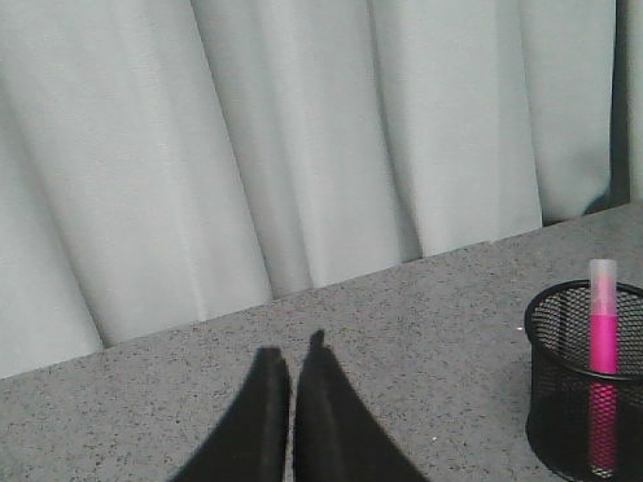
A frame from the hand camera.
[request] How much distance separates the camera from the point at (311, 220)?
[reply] Roughly 0.577 m.
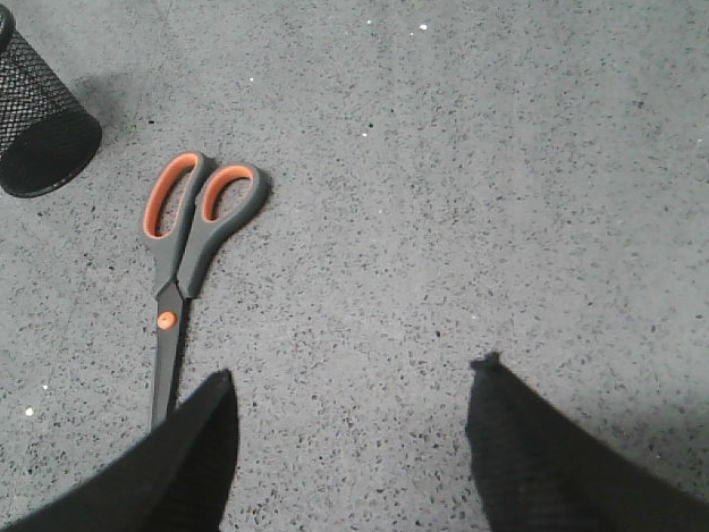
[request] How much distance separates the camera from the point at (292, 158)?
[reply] Roughly 0.362 m.
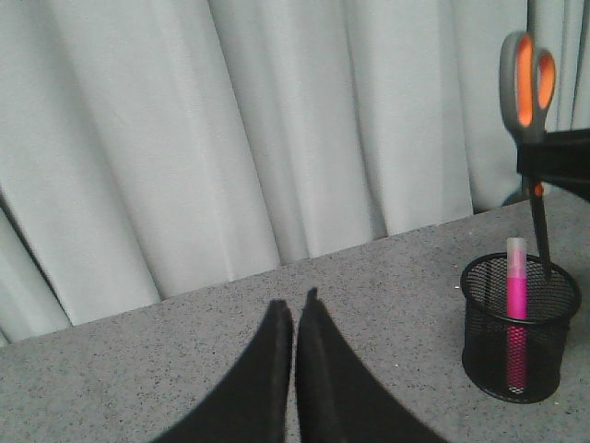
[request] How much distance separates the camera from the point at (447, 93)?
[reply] Roughly 0.537 m.
